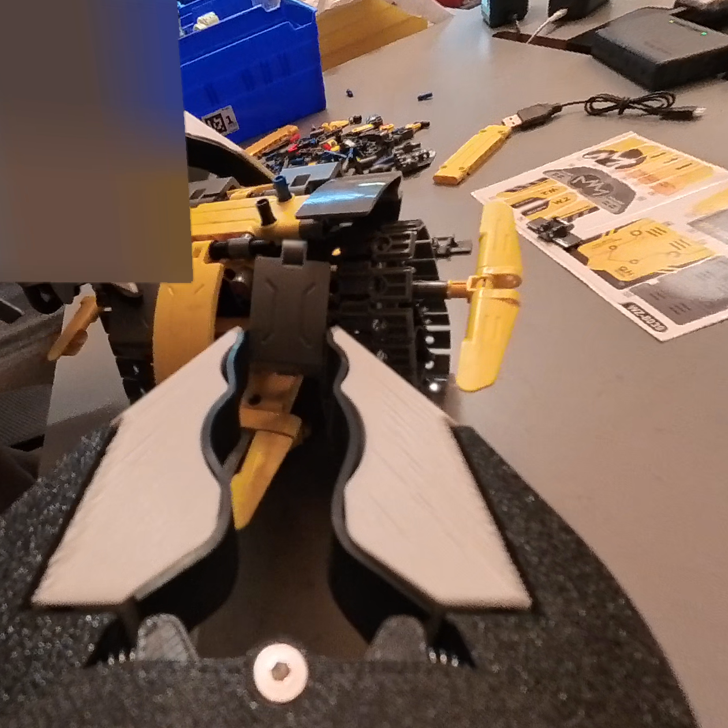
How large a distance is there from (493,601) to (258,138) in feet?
2.10

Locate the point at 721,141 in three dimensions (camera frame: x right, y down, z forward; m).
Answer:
(0.237, -0.152, 0.367)

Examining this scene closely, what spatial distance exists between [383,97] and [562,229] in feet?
1.23

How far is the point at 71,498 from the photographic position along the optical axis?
0.230 ft

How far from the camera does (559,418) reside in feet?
0.76

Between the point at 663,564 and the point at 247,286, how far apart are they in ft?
0.58

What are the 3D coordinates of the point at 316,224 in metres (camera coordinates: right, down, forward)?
(-0.017, -0.046, 0.152)

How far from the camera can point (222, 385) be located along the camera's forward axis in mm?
102

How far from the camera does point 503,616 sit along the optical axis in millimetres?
65

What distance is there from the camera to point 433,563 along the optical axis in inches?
2.75

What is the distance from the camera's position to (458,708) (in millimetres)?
50

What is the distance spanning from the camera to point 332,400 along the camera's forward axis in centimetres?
16.0

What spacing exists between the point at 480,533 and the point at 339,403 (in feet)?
0.14

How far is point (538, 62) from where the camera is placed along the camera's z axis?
1.808 ft

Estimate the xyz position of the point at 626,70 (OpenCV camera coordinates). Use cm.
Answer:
(22.7, -26.3, 46.8)

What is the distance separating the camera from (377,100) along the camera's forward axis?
58.6 cm
